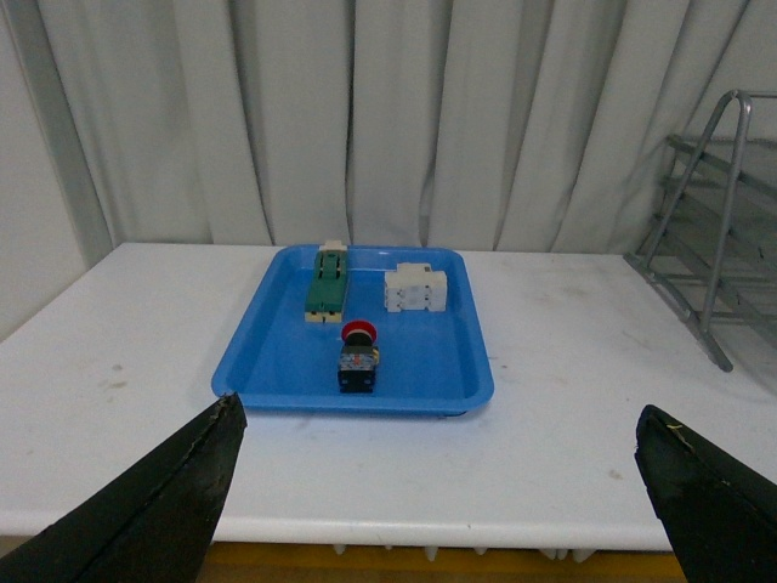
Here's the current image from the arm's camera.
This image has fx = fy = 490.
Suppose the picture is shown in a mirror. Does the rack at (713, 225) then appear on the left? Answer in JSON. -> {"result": "yes"}
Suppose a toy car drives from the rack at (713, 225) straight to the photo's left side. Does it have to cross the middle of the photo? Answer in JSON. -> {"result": "yes"}
